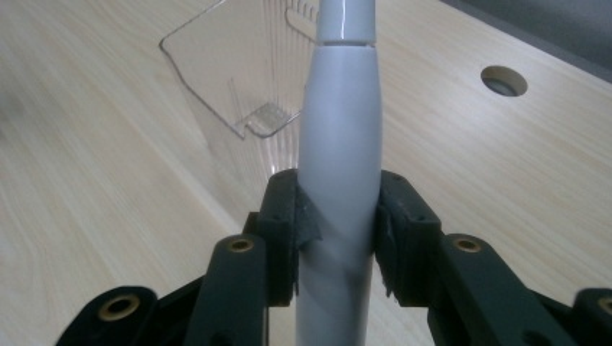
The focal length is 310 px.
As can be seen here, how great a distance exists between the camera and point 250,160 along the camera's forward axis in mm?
196

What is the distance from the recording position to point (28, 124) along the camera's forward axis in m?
0.30

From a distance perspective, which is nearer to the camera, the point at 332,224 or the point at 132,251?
the point at 332,224

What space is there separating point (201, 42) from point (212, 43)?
0.01 metres

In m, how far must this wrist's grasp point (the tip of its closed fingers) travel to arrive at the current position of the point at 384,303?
0.15

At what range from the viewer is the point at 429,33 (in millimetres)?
386

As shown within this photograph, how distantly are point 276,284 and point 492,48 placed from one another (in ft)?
1.38

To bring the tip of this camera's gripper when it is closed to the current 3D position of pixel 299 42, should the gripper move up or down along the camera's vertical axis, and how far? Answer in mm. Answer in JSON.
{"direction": "up", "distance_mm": 103}

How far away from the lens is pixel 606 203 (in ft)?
0.89

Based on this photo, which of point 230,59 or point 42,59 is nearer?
point 230,59

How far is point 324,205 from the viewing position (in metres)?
0.09

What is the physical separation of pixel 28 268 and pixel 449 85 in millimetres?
411

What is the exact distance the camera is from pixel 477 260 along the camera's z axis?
0.207 ft

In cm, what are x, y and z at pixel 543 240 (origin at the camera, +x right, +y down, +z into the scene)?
(19.2, 5.4, 25.1)

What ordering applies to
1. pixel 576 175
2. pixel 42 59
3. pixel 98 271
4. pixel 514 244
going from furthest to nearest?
pixel 42 59 > pixel 576 175 > pixel 514 244 > pixel 98 271

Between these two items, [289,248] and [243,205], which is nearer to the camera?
[289,248]

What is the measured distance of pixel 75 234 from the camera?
243mm

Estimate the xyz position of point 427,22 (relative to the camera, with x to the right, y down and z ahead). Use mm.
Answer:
(157, -193, 399)

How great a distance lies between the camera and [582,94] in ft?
1.11

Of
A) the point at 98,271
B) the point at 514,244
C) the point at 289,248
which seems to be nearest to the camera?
the point at 289,248

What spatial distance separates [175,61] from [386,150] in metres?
0.19

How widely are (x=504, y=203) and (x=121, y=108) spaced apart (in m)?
0.37

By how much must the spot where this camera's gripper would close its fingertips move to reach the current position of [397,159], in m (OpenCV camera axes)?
(0.076, -0.019, 0.175)

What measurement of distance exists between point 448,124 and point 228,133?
8.75 inches

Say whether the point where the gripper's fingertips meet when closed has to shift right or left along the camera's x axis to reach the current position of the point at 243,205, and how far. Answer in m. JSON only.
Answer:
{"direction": "left", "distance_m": 0.060}

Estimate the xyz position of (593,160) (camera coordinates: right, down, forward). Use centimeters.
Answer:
(27.2, -1.1, 29.4)

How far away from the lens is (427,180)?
0.906 feet
